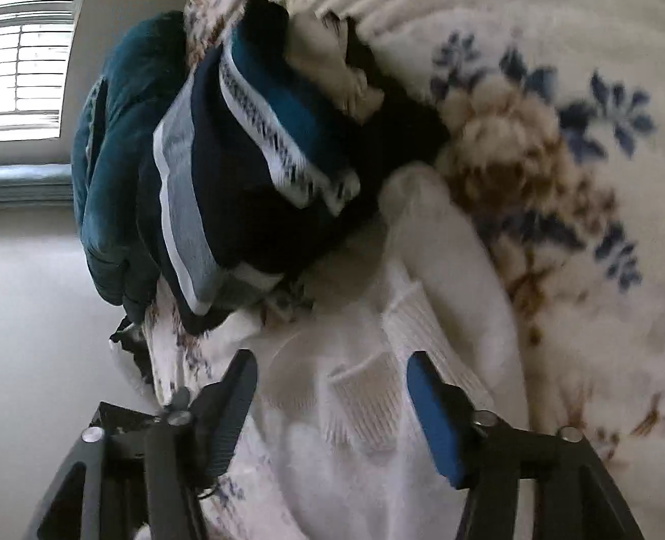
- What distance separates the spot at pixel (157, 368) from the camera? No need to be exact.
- 69 cm
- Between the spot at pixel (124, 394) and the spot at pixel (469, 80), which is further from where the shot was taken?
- the spot at pixel (124, 394)
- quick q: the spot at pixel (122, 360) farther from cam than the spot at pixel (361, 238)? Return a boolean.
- true
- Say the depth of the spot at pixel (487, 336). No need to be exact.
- 16 cm
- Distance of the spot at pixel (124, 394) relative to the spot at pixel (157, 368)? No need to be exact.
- 153 cm
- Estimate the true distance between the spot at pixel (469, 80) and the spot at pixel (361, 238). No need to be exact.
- 14 cm
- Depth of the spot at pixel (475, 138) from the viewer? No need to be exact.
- 16 cm
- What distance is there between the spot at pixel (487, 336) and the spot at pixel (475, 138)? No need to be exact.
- 12 cm
